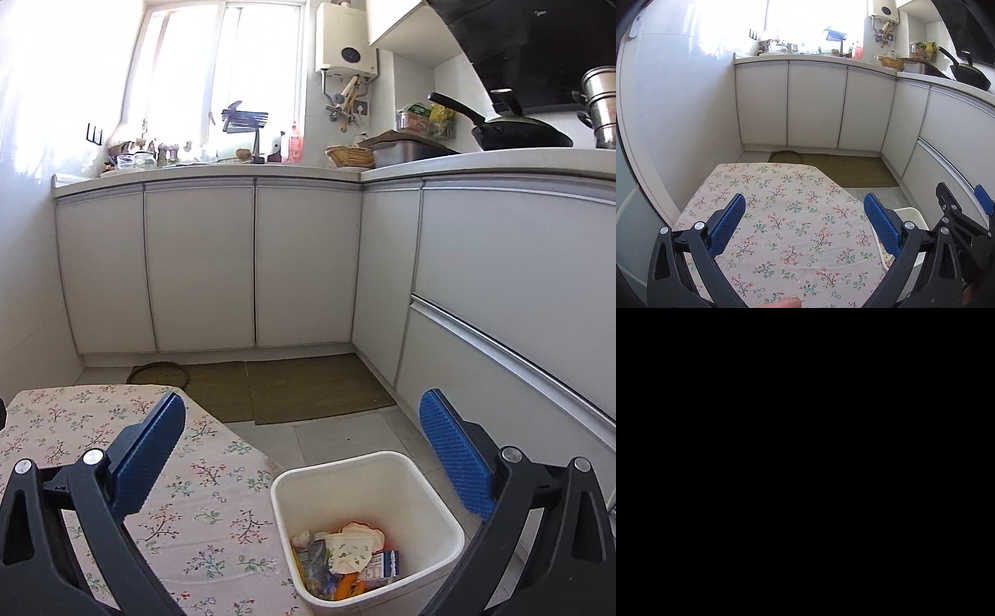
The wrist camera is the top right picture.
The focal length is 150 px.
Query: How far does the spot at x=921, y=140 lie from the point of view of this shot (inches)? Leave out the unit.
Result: 25.1
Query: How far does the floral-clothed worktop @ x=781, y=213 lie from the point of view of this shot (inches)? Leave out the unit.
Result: 16.2
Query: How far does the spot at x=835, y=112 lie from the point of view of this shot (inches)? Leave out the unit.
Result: 39.8
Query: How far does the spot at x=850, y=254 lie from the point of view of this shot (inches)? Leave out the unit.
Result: 11.6
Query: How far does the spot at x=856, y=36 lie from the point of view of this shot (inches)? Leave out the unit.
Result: 44.9
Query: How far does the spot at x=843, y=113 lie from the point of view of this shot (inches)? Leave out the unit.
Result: 39.7
